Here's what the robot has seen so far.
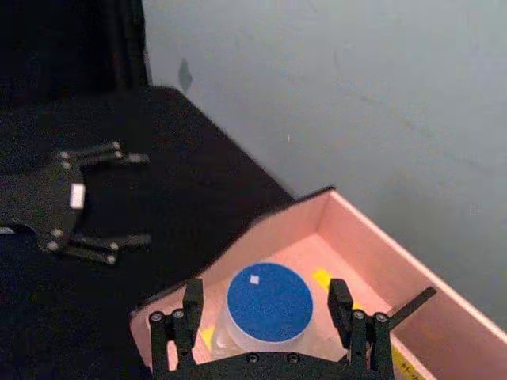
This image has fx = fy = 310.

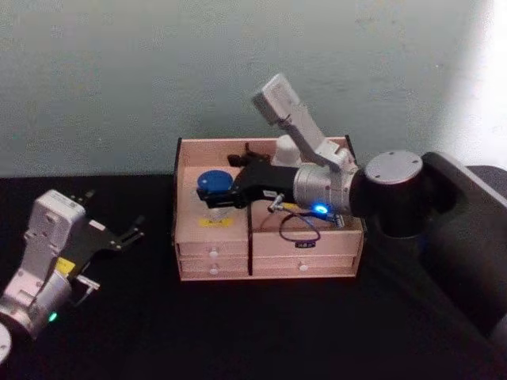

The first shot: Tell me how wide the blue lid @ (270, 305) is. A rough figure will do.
51 mm.

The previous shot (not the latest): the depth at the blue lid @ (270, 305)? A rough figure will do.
185 mm.

